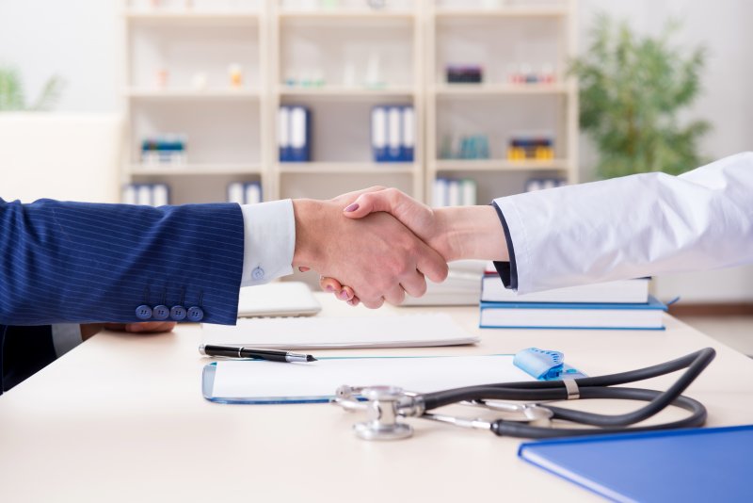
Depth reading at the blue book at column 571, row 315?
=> roughly 144 cm
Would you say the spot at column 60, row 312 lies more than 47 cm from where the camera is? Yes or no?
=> yes
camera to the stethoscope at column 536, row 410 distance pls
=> roughly 101 cm
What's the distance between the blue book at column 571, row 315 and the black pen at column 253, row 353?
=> roughly 41 cm
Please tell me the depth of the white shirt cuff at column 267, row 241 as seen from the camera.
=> roughly 121 cm
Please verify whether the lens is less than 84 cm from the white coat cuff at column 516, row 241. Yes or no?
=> no
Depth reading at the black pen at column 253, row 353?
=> roughly 122 cm
